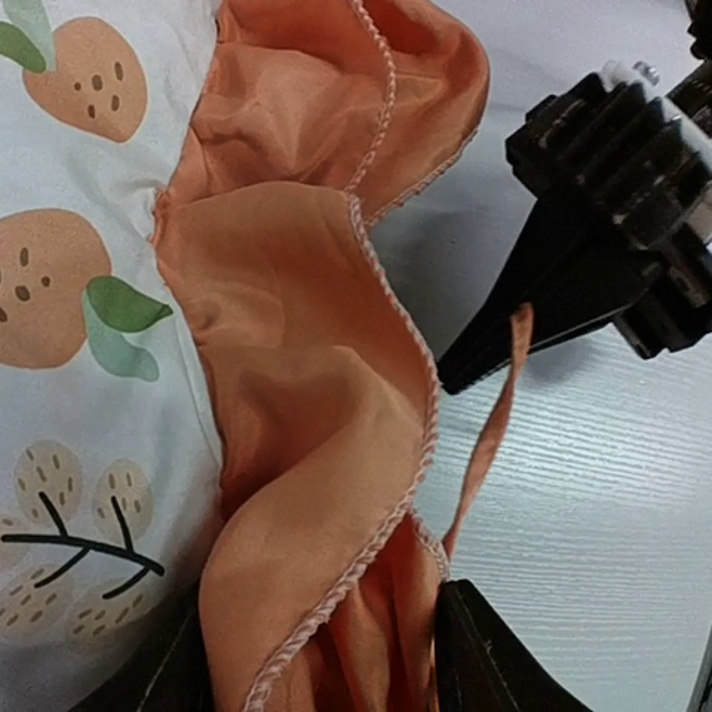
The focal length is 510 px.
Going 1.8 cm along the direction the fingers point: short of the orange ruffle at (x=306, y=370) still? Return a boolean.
True
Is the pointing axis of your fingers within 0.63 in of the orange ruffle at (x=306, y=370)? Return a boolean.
False
